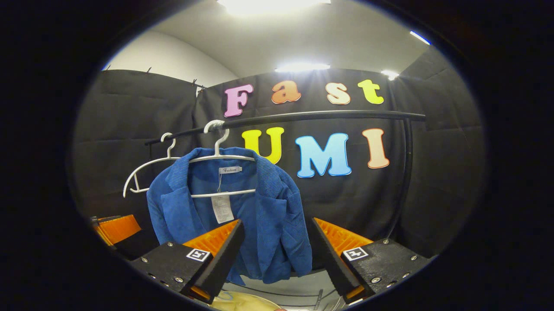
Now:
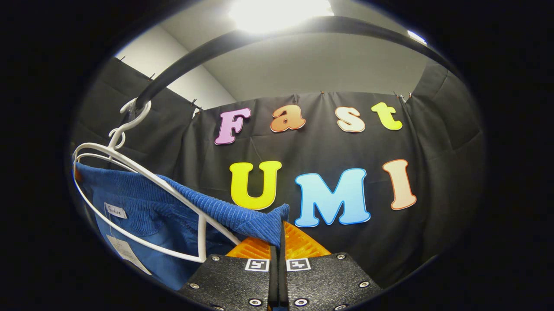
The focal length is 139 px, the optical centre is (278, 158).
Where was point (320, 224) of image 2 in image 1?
[315, 175]
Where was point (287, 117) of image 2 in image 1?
[285, 91]
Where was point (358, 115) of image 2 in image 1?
[345, 90]
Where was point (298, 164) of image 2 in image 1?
[296, 129]
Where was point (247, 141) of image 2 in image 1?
[253, 112]
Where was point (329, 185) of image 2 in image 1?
[320, 145]
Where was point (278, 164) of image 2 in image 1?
[281, 129]
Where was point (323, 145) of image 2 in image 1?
[315, 115]
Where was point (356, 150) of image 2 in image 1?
[342, 119]
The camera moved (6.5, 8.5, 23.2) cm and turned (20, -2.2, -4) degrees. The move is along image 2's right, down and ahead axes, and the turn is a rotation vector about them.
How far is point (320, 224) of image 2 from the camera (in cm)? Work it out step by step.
Same point in image 1: (315, 175)
Lens distortion: too large to triangulate
Depth ≈ 56.1 cm
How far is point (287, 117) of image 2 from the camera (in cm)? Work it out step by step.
Same point in image 1: (285, 91)
Lens distortion: too large to triangulate
Depth ≈ 89.2 cm
